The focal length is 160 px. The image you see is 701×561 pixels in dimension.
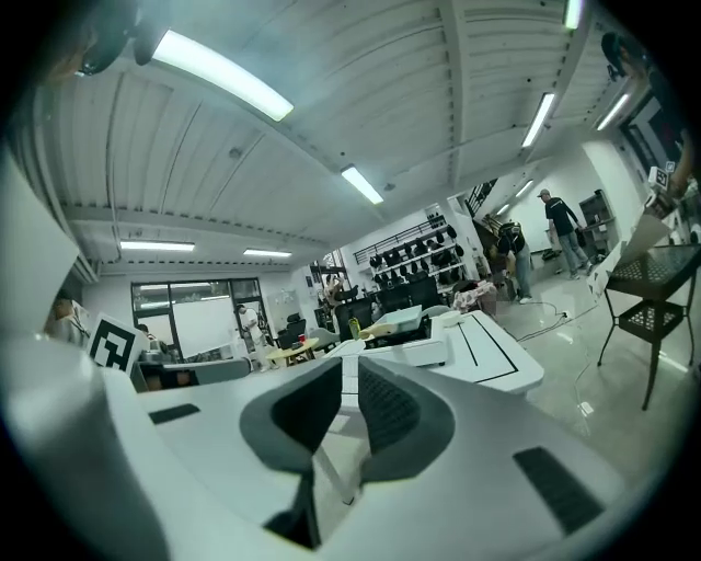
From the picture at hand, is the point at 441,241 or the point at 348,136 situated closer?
the point at 348,136

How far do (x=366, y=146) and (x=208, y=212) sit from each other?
2.444 meters

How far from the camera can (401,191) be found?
10.436 ft

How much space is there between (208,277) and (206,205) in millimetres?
2396

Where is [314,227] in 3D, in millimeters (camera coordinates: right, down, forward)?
(-786, -1155, 3619)

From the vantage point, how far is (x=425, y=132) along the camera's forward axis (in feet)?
5.626

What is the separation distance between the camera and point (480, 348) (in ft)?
1.179

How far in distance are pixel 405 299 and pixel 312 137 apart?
8.141ft

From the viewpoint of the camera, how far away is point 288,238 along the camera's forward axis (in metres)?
3.624

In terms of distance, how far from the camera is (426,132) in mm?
1719

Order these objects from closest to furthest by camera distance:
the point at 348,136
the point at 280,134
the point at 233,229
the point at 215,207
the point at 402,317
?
1. the point at 402,317
2. the point at 280,134
3. the point at 348,136
4. the point at 215,207
5. the point at 233,229

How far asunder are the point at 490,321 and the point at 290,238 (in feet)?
12.631

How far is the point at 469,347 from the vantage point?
0.394m

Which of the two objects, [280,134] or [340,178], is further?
[340,178]

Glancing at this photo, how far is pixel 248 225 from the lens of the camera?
8.799 ft

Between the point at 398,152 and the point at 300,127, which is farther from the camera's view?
the point at 398,152

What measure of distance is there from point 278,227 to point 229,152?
74.79 inches

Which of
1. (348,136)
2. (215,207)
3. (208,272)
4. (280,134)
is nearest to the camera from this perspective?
(280,134)

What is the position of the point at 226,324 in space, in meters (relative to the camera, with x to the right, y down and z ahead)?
(-3.216, 1.214, 3.659)

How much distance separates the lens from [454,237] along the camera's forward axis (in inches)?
109.70

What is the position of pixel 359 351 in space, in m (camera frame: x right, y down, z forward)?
(0.032, 0.228, 0.494)

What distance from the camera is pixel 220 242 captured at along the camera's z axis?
9.112 ft

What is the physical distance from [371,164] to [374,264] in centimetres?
198.0
